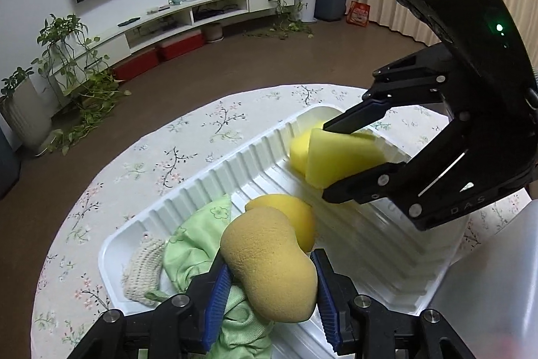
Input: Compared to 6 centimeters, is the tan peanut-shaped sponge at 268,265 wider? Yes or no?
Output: No
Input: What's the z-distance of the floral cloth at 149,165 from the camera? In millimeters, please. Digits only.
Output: 239
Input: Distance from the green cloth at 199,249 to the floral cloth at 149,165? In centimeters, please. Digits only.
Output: 14.9
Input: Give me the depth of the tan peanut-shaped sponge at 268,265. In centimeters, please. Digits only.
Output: 9.9
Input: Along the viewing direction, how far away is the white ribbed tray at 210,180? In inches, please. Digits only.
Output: 7.7
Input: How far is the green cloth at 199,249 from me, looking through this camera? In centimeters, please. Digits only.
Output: 14.1
